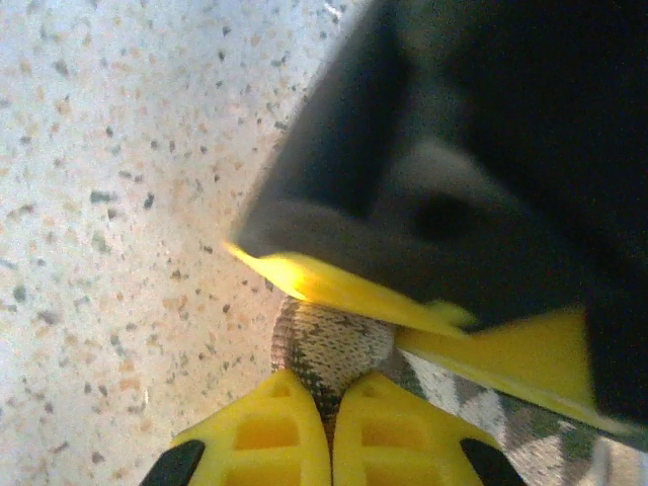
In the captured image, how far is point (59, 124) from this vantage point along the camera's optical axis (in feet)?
0.301

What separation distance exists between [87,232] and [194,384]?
45 mm

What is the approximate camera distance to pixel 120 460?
90 millimetres

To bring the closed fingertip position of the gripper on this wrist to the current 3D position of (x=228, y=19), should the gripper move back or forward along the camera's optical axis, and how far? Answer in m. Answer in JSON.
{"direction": "forward", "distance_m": 0.023}

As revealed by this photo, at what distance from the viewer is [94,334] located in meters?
0.091

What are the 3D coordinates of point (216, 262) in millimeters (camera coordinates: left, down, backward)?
(29, 4, -106)

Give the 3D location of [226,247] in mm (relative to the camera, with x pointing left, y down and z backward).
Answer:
(27, 0, -108)

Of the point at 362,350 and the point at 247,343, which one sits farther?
the point at 247,343

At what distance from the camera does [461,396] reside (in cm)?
13.0

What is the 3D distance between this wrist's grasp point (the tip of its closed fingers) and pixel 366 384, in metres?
0.014

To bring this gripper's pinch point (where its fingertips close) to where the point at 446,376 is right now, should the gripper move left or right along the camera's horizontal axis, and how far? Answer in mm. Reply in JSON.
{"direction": "right", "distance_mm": 37}

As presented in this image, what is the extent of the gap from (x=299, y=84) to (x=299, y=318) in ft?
0.254

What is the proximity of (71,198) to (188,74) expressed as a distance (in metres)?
0.045

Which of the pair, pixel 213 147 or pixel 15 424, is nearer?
pixel 15 424

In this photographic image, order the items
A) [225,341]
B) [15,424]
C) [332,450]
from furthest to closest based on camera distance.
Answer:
[225,341], [15,424], [332,450]

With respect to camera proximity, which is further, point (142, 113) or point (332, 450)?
point (142, 113)

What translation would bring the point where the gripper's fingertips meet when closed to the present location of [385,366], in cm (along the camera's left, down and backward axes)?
(-1.3, -0.6, -0.2)

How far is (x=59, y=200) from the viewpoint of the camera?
0.296 ft

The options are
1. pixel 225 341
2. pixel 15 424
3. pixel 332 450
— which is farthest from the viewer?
pixel 225 341

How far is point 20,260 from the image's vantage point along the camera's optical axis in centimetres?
8.5

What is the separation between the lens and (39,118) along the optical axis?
0.090 metres

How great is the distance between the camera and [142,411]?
0.308ft

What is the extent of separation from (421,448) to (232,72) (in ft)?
0.349

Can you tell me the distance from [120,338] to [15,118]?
0.055 metres

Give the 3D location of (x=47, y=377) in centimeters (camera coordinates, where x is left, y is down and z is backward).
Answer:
(6.1, 2.8, -8.6)

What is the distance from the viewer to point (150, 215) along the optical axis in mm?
100

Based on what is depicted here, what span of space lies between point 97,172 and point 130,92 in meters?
0.023
